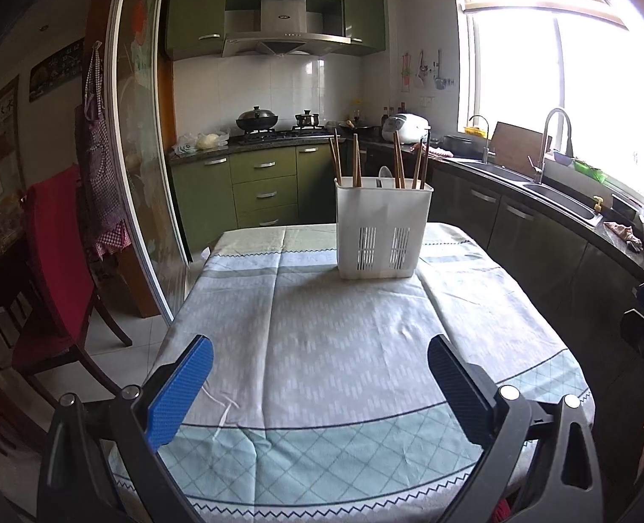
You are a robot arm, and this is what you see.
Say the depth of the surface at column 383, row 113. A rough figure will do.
From where the picture was taken, the surface at column 383, row 113 is about 195 cm away.
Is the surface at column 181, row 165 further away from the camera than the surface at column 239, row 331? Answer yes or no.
Yes
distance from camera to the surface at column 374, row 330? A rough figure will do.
From the viewpoint of this photo, the surface at column 374, row 330 is 33 cm away.
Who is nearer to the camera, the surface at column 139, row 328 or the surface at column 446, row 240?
In this photo, of the surface at column 139, row 328 and the surface at column 446, row 240, the one closer to the camera is the surface at column 446, row 240.
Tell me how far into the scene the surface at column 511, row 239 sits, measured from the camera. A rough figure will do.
The z-distance from the camera to the surface at column 511, row 239 is 81 cm.
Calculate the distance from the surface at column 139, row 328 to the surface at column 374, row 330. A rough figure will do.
A straight line from the surface at column 139, row 328 to the surface at column 374, row 330 would be 146 cm long.
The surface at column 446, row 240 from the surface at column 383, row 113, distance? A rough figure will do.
The Euclidean distance from the surface at column 446, row 240 to the surface at column 383, row 113 measures 188 cm.
